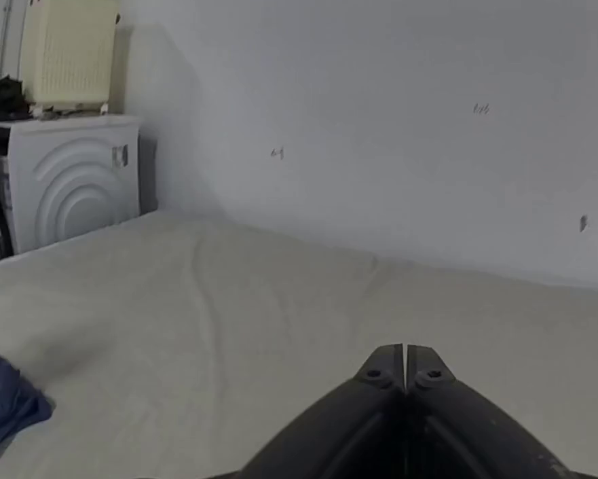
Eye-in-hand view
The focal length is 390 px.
Question: Tell me the distance from the viewpoint to the surface at column 442, row 195.
Answer: The z-distance from the camera to the surface at column 442, row 195 is 103.6 centimetres.

Question: The surface at column 170, row 56 is how far from the camera?
Answer: Along the camera's viewing axis, the surface at column 170, row 56 is 143.2 centimetres out.

Question: What distance separates the surface at column 422, row 378 from the camera?
Answer: The surface at column 422, row 378 has a depth from the camera of 9.1 centimetres.

